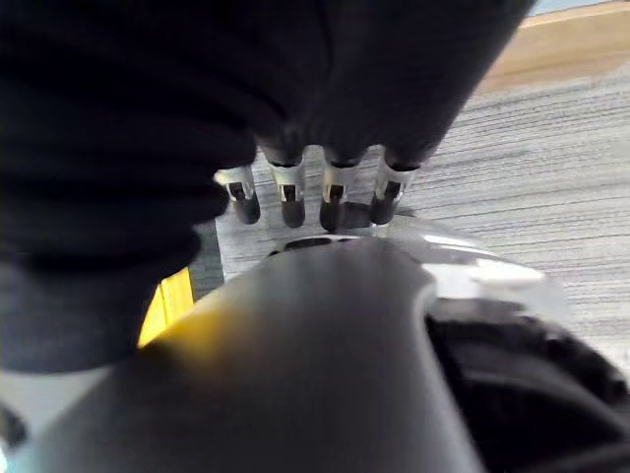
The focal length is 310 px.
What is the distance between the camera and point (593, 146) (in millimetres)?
472

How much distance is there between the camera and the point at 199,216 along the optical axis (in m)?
0.07

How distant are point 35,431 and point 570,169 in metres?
0.66

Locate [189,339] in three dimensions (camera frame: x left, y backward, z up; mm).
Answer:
(32, -90, -25)

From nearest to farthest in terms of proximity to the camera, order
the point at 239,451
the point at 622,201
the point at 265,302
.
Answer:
1. the point at 239,451
2. the point at 265,302
3. the point at 622,201

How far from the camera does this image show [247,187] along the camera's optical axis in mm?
216

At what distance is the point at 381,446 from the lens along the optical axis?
0.06 m

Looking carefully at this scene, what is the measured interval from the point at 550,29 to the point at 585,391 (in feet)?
1.39

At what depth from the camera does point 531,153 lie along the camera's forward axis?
1.644ft

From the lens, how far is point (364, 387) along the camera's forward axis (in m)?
0.07

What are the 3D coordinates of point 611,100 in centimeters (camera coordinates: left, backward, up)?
(-46.4, -45.5, 22.6)

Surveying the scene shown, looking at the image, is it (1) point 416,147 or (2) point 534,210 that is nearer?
(1) point 416,147

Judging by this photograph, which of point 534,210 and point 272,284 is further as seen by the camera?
point 534,210

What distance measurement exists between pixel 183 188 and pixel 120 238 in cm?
1.6

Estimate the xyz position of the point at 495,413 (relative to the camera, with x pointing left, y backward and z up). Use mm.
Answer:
(-43, -69, -36)

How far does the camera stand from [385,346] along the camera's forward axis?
8.0cm

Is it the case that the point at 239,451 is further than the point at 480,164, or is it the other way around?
the point at 480,164

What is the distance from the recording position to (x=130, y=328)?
75mm

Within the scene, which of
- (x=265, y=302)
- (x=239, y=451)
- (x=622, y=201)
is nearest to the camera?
(x=239, y=451)

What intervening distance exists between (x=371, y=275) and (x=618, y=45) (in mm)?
501

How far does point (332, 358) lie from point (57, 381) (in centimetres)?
6.7

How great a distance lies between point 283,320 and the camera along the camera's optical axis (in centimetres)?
8.9

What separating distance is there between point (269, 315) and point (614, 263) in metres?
0.64
